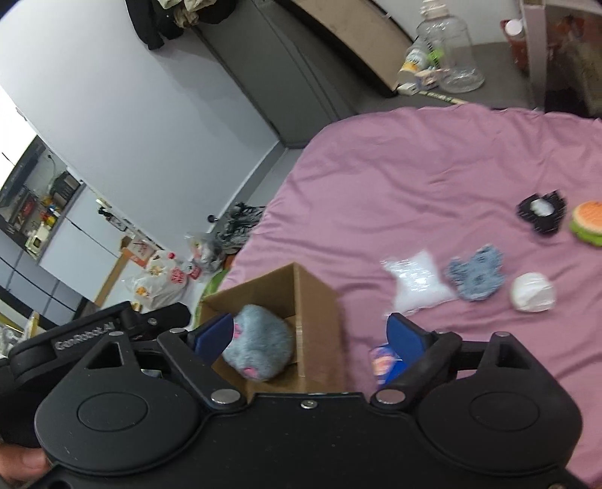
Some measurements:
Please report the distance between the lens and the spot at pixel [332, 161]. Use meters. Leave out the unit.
0.511
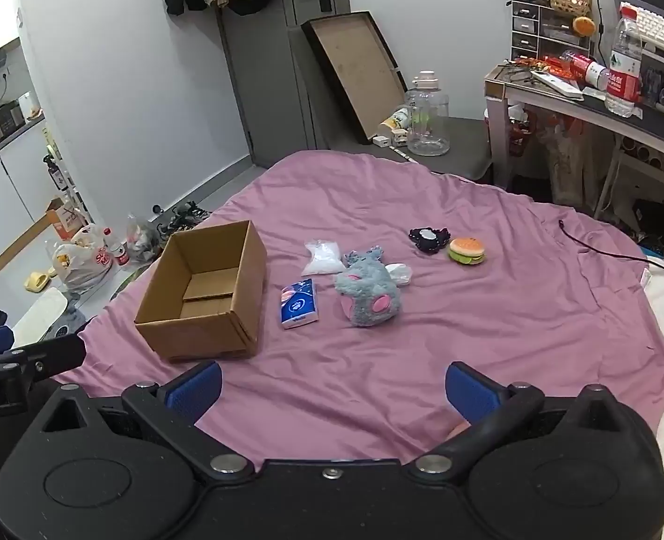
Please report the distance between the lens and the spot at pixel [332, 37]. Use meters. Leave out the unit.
0.889
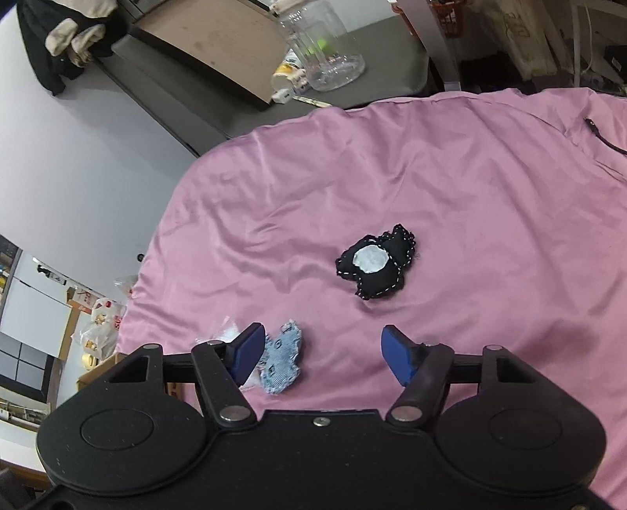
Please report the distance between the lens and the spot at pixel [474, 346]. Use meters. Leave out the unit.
0.173
